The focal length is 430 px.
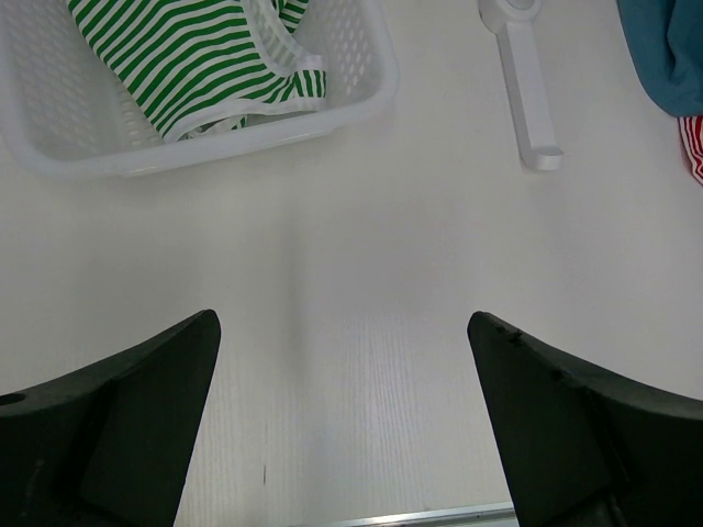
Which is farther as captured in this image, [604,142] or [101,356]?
[604,142]

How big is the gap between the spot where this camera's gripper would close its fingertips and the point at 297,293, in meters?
0.23

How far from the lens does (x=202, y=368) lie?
0.13 meters

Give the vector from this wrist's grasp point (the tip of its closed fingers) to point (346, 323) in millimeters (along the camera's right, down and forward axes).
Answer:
(-4, 30, 227)

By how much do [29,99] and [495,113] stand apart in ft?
1.29

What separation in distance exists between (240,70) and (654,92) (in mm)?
443

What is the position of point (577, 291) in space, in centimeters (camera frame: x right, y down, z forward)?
(21.9, 2.3, 41.5)

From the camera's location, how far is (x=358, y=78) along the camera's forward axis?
1.121 feet

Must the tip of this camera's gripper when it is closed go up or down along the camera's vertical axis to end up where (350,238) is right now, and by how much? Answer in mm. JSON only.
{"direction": "up", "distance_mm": 45}

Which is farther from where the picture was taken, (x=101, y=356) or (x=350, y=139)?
(x=350, y=139)

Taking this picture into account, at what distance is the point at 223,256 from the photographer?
36.9 centimetres

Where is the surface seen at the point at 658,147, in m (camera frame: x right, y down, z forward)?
(0.331, -0.130, 0.459)

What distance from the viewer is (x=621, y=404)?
0.07 meters

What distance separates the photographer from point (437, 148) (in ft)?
1.37

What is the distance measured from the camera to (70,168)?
265mm

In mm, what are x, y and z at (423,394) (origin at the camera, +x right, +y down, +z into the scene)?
(62, 112, 376)

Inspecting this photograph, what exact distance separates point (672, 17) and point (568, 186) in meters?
0.25

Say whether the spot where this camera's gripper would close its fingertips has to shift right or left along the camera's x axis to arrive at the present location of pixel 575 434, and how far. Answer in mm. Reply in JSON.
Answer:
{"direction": "right", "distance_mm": 45}

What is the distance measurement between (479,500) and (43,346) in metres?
0.38

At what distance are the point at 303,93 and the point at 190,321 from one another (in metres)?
0.28

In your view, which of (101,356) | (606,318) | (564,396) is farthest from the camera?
(606,318)

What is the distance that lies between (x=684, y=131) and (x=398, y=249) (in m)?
0.35

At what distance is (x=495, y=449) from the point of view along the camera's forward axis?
37.8 cm

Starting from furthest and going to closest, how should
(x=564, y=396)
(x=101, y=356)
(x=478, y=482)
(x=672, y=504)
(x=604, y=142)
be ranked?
(x=604, y=142)
(x=478, y=482)
(x=101, y=356)
(x=564, y=396)
(x=672, y=504)

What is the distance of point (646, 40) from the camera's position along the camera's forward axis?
1.568 ft

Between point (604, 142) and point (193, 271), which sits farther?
point (604, 142)

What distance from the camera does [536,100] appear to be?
16.70 inches
